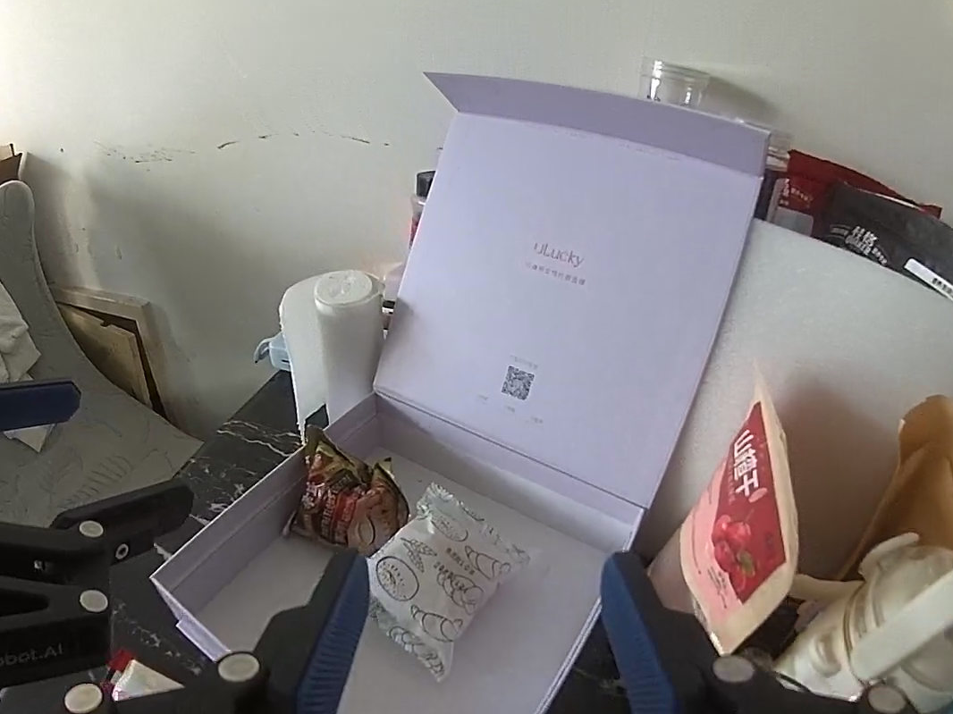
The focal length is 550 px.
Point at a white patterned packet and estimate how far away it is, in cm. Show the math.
Pixel: (447, 586)
Edge pixels: (388, 540), (478, 612)
Size in the image = √((478 − 388)² + (612 − 540)²) = 115 px
True size ≈ 6.9 cm
Distance from the camera = focal length × true size ÷ size in the image = 550 × 6.9 ÷ 115 = 33.0 cm
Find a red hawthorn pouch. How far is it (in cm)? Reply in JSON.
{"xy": [741, 531], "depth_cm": 22.7}
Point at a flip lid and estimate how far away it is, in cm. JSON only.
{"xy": [906, 622], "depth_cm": 15.9}
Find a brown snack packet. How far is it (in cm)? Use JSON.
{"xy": [348, 500], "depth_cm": 34.9}
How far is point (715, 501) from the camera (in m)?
0.262
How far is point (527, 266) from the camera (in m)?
0.360
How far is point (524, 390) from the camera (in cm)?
37.2
